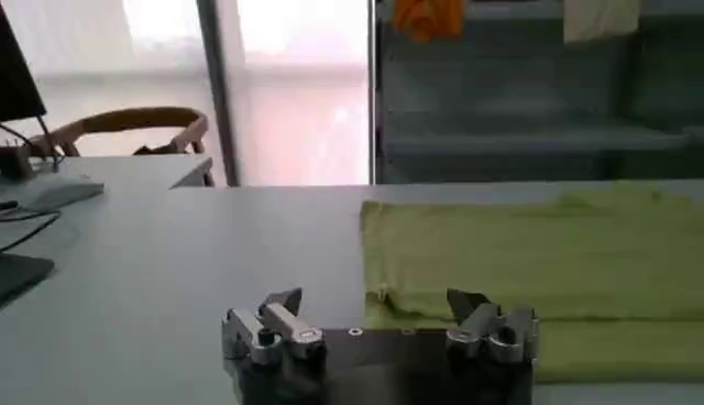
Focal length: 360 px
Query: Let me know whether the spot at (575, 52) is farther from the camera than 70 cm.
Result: yes
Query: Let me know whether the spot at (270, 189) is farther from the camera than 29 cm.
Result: yes
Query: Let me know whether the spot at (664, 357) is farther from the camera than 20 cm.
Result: yes
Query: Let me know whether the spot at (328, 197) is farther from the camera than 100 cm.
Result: no
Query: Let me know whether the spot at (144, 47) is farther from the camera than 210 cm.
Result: no
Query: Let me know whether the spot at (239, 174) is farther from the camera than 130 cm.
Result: yes
